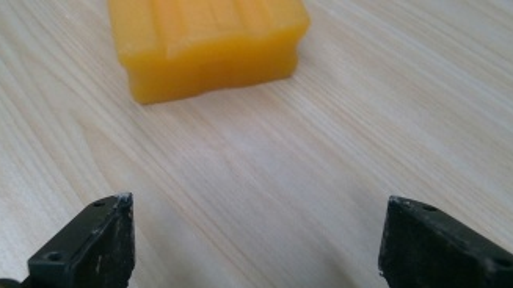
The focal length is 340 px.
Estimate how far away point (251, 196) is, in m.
0.128
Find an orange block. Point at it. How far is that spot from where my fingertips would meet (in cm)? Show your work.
Where the fingertips would meet: pixel (250, 207), depth ≈ 11.2 cm
Orange block: pixel (209, 43), depth ≈ 11.8 cm
Ahead = object depth - fingertip depth = 11.8 - 11.2 = 0.6 cm
Right of the fingertips ≈ -1.4 cm
Down from the fingertips ≈ -5.7 cm
Distance = sqrt(ahead^2 + right^2 + down^2) = sqrt(0.6^2 + (-1.4)^2 + (-5.7)^2) = 5.9 cm
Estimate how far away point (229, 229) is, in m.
0.123
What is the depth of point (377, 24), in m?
0.158
